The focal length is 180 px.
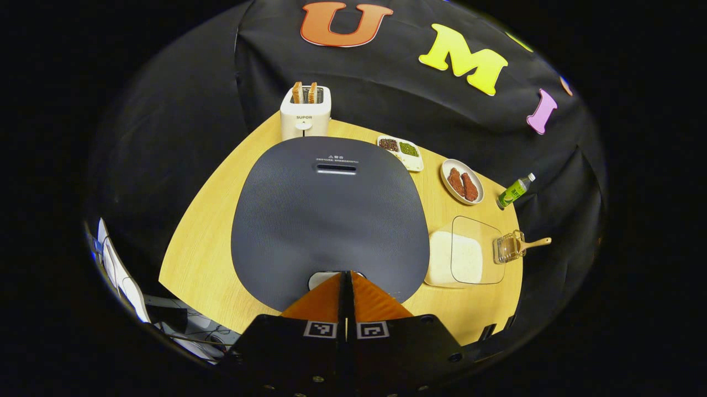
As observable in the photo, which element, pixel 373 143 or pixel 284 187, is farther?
pixel 373 143

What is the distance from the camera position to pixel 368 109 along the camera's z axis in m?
0.582

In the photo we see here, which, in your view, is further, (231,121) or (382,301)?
(231,121)

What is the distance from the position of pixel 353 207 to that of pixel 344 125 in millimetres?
476

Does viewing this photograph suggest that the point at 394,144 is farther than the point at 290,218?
Yes

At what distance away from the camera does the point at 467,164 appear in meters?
0.717

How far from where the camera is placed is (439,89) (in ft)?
1.499

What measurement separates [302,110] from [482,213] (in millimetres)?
609

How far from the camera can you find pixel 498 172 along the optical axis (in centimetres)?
64.2

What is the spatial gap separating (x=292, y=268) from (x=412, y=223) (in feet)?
0.410

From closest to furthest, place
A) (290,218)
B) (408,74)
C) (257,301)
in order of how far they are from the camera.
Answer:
(290,218) → (257,301) → (408,74)

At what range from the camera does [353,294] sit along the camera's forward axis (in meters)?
0.105

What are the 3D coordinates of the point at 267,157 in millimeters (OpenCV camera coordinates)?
(-94, -55, 177)

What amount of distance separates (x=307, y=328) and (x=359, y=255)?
9.3 centimetres

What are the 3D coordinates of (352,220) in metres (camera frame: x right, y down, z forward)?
(0.001, 0.021, 0.163)

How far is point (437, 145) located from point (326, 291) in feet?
2.535

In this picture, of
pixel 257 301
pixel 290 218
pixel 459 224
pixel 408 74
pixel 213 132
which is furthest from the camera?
pixel 213 132

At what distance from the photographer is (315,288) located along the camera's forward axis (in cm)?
11.2

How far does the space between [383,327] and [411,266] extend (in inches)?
3.87

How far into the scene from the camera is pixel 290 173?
0.173 metres

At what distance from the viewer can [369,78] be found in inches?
18.56

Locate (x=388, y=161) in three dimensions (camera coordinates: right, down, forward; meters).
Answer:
(0.044, -0.054, 0.204)

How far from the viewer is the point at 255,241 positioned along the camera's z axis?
0.445ft
